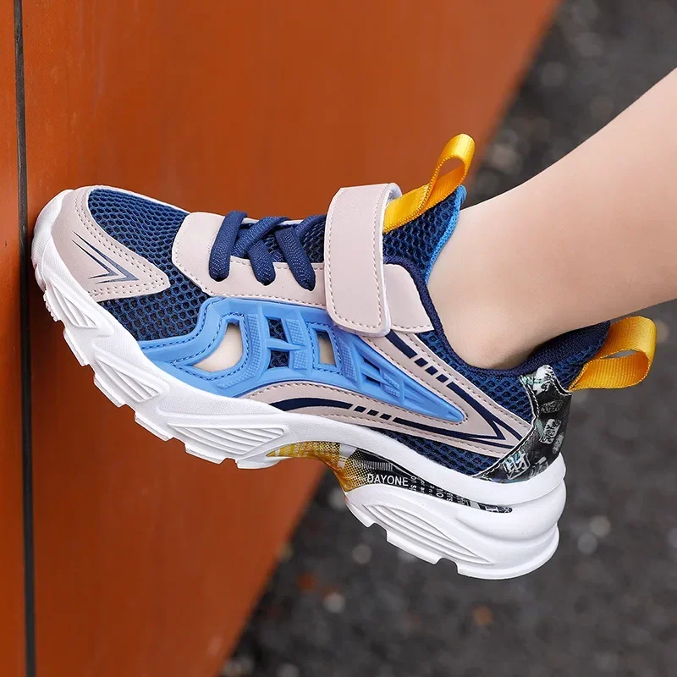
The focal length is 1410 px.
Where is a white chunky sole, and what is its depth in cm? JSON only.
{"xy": [269, 432], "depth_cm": 55.2}
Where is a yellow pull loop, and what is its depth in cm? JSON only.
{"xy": [433, 185], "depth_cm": 53.4}
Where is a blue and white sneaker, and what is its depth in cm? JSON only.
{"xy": [325, 360], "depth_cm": 55.7}
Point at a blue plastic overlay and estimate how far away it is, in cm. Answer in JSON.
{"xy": [296, 351], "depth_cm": 55.0}
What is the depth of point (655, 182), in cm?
48.1
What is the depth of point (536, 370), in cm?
54.3
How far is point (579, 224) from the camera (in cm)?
49.9
